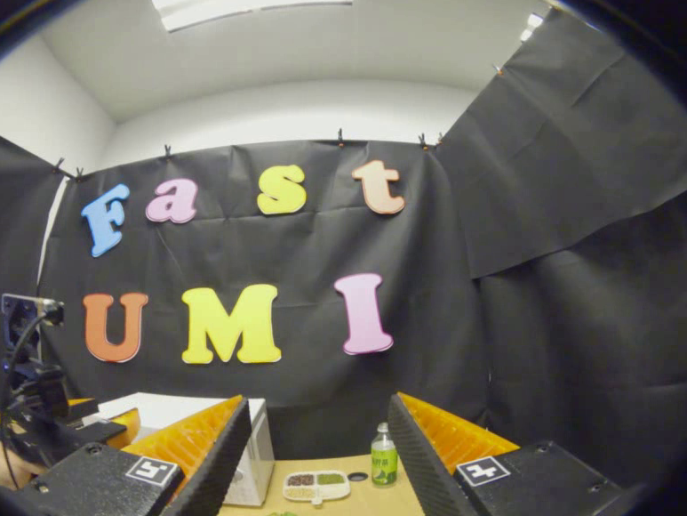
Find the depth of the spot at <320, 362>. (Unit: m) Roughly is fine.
Roughly 0.84 m from the viewpoint.
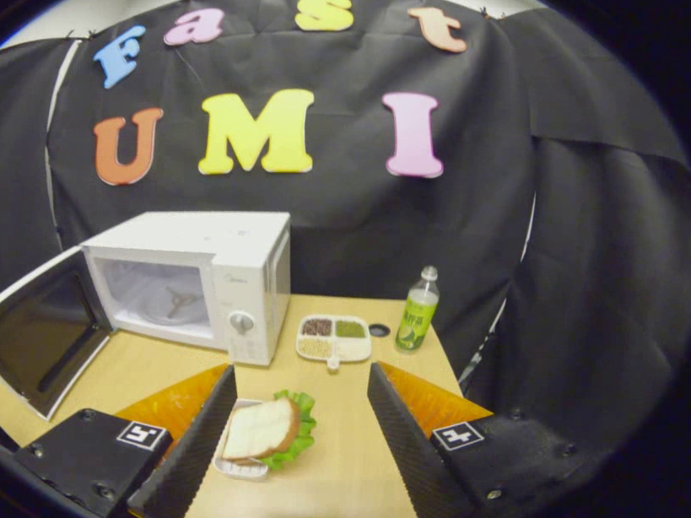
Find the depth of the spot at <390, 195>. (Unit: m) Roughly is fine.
Roughly 0.72 m from the viewpoint.
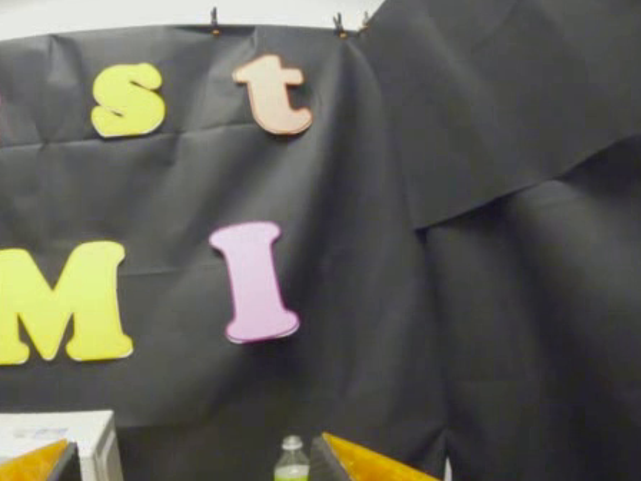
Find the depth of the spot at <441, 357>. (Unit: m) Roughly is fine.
Roughly 1.05 m from the viewpoint.
